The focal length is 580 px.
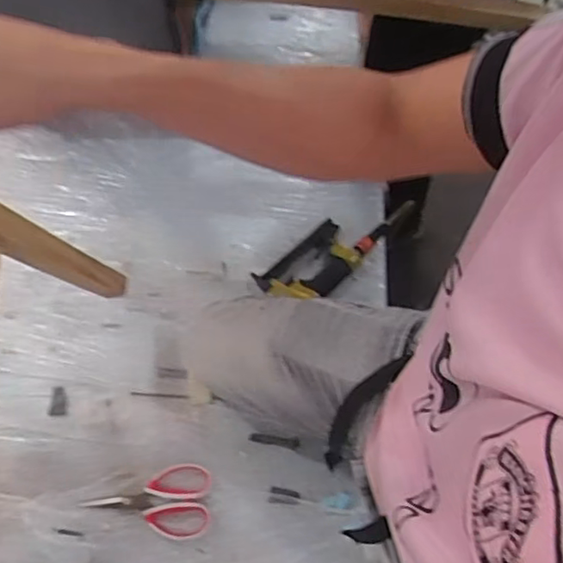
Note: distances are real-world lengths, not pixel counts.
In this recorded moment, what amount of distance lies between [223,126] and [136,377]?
24.18 inches

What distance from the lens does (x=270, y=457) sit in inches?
34.06

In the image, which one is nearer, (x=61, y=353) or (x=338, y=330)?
(x=338, y=330)

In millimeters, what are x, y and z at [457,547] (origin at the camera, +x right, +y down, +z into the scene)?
(86, 130, 287)

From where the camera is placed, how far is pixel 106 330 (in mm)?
953

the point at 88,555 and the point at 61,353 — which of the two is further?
the point at 61,353

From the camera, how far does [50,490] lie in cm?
83.3

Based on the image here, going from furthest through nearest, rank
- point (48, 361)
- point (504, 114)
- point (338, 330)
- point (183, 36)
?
point (183, 36) > point (48, 361) > point (338, 330) > point (504, 114)

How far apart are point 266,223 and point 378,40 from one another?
1.409 feet

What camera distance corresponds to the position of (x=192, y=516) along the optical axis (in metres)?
0.82

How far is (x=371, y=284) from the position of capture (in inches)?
39.70

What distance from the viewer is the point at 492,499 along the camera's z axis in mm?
244

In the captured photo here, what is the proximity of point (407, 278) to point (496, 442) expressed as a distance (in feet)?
4.82

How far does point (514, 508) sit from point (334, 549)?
25.16 inches

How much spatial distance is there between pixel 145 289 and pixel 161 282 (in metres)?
0.03

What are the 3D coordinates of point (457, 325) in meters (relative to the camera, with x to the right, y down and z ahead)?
(0.102, 0.026, 0.337)

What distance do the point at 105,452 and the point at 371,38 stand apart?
2.909 ft

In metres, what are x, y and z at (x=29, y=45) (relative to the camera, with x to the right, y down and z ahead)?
(-0.140, -0.131, 0.325)

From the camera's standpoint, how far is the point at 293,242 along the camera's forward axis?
1.04m

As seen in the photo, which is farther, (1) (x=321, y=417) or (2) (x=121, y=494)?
(2) (x=121, y=494)

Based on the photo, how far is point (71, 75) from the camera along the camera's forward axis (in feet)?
1.09

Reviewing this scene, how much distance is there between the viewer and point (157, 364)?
93.0 cm

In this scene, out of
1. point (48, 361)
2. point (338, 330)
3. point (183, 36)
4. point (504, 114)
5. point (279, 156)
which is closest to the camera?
point (504, 114)
